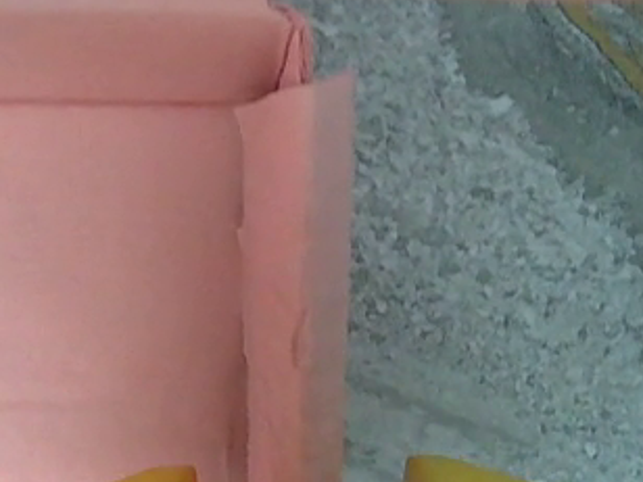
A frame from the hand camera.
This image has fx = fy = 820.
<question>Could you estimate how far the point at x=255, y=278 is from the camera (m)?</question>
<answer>around 0.106m</answer>
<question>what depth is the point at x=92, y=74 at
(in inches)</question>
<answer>around 4.2in</answer>
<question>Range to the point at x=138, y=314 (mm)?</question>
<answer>around 113mm</answer>
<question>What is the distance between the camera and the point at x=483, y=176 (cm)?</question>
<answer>around 12.0cm</answer>
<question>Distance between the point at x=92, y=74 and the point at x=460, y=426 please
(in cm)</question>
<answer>around 7.4cm</answer>
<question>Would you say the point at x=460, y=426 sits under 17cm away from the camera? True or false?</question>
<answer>true</answer>
